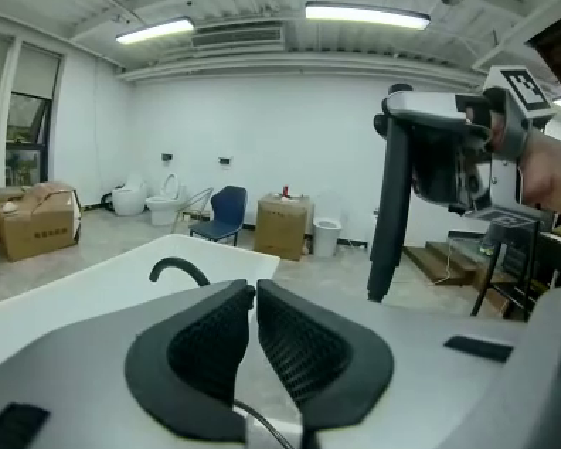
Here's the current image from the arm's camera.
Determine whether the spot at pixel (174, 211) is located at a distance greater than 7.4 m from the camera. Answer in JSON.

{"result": false}

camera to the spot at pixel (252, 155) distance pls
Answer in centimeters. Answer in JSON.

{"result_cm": 313.1}

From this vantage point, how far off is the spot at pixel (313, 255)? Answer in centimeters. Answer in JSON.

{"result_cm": 276.3}

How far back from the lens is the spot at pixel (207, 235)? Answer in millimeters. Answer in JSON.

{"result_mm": 1860}

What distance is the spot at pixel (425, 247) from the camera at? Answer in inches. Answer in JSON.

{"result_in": 121.6}

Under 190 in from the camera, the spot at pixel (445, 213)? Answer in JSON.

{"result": true}

